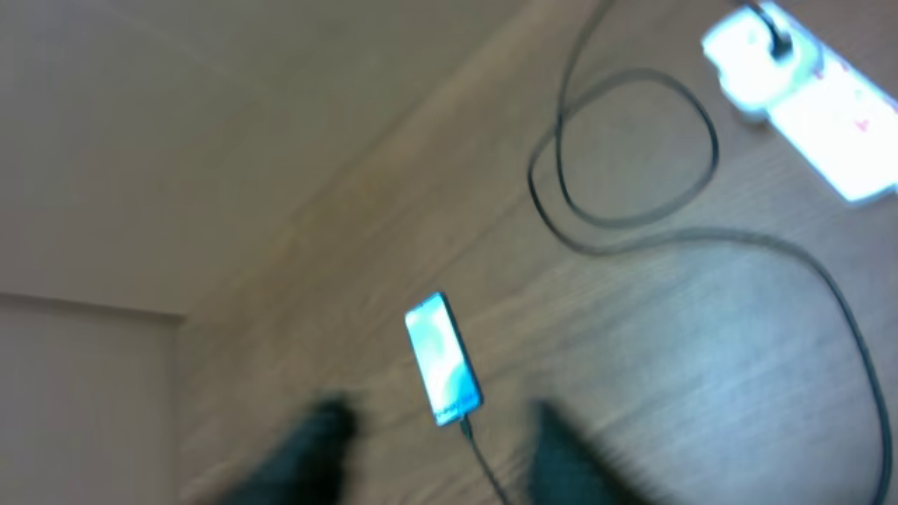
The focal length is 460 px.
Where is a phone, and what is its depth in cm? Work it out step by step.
Pixel: (438, 348)
Edges: (423, 302), (461, 416)
Size in pixels = sqrt((461 - 423)^2 + (416 - 302)^2) = 120 px
Real size: about 15.7 cm
Depth = focal length * real size / size in pixels = 460 * 15.7 / 120 = 60.2 cm
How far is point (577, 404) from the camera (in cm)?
47.9
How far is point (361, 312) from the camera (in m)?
0.723
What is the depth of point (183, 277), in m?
0.979
